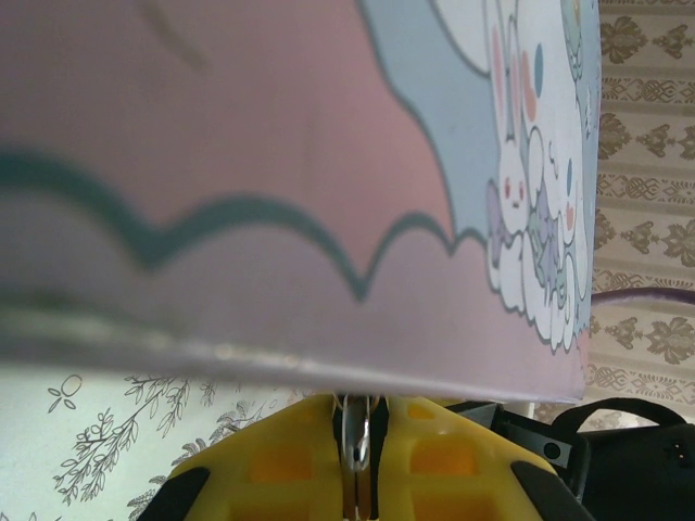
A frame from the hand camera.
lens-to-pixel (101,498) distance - 124 mm
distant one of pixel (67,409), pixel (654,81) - pixel (654,81)
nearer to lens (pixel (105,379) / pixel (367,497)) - pixel (367,497)
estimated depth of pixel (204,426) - 178 mm
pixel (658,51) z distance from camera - 605 mm
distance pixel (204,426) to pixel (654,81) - 737 mm
